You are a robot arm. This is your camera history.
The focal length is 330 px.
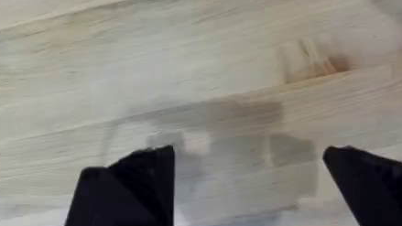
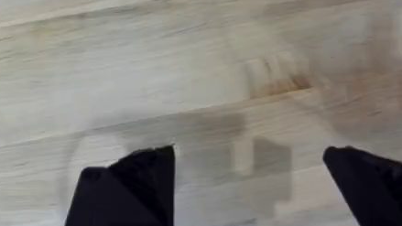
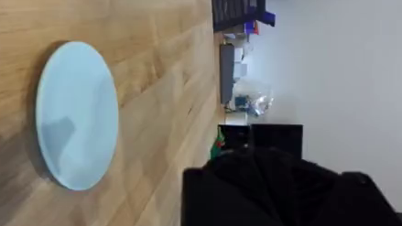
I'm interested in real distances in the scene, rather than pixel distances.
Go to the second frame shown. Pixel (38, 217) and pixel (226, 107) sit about 25.1 centimeters from each other.
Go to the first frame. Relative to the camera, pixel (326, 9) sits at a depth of 39.6 centimeters.
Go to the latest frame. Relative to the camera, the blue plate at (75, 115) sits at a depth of 24.9 centimeters.
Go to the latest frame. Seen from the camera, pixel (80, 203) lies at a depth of 26.0 centimeters.
